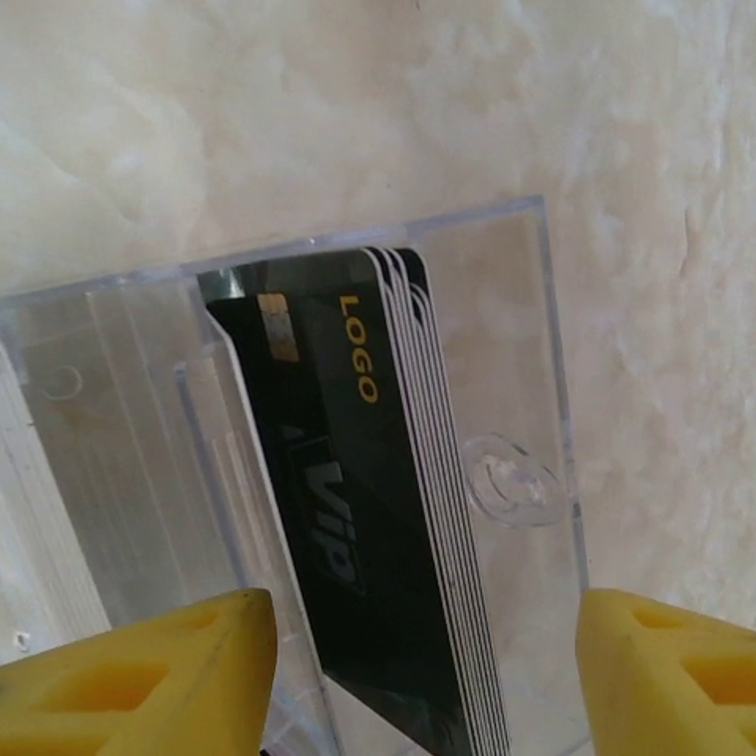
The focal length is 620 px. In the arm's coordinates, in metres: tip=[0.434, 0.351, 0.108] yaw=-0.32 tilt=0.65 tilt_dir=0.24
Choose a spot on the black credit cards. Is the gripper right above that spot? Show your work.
Black credit cards: pixel (353, 522)
Where the gripper would land: (428, 618)
Error right in the image ≈ -0.005 m
Error up in the image ≈ 0.012 m
Image right, in the arm's axes = (cos(yaw), sin(yaw)) = (cos(-0.32), sin(-0.32)) = (0.949, -0.315)
Image up, in the arm's axes = (-sin(yaw), cos(yaw)) = (0.315, 0.949)
Move = error right · image right + error up · image up = -0.005 · (0.949, -0.315) + 0.012 · (0.315, 0.949) = (-0.001, 0.013) m
Target = tip + move = (0.434, 0.351) + (-0.001, 0.013) = (0.433, 0.364) m
Distance to move = √((-0.001)² + 0.013²) = 0.013 m
Lined up (within 0.02 m)? 0.013 < 0.02, so yes
